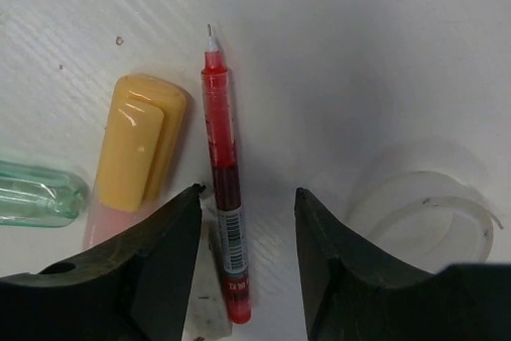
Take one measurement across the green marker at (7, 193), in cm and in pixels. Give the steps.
True span ≈ 2.4 cm
Opposite edges: (5, 224), (10, 161)
Span in pixels = √((10 − 5)² + (224 − 161)²) = 63 px
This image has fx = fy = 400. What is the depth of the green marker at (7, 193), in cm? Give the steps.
Distance = focal length × true span ÷ span in pixels = 400 × 2.4 ÷ 63 = 15.2 cm
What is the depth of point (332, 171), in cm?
15.0
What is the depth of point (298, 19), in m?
0.128
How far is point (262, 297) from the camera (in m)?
0.175
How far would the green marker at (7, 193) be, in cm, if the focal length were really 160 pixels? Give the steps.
Distance = focal length × true span ÷ span in pixels = 160 × 2.4 ÷ 63 = 6.1 cm
